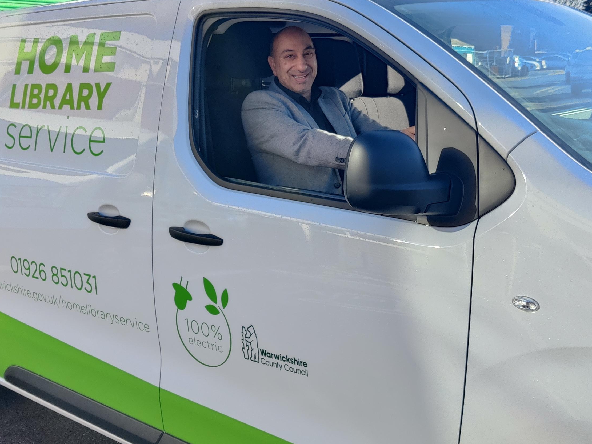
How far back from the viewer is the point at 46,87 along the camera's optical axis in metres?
3.21

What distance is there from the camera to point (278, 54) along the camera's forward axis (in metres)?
2.92

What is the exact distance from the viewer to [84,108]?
3017 millimetres

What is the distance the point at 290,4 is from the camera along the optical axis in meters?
2.41

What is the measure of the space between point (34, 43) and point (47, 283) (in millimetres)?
1029

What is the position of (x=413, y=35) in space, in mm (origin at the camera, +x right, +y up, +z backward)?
(336, 536, -2130)

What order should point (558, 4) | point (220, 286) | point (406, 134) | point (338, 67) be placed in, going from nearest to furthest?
point (406, 134)
point (220, 286)
point (558, 4)
point (338, 67)

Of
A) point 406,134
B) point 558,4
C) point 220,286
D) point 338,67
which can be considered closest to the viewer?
point 406,134

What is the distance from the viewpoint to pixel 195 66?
2.65 metres

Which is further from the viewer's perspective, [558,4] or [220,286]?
[558,4]

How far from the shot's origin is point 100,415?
3.06 meters

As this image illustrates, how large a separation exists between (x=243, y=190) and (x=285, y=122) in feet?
1.13

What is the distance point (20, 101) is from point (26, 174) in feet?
1.10

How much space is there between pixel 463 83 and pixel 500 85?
0.41 feet

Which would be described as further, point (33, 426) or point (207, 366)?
point (33, 426)

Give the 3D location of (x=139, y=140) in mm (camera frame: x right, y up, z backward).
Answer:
(-566, 299, -2779)

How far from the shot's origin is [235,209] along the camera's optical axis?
2.45m

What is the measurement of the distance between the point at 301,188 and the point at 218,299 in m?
0.46

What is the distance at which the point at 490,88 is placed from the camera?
1996 mm

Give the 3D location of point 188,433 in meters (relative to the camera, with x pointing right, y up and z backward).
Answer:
(-0.38, -0.75, -2.72)

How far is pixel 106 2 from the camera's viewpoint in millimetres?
3026

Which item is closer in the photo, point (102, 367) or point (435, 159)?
point (435, 159)

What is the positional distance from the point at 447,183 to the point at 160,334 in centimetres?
131
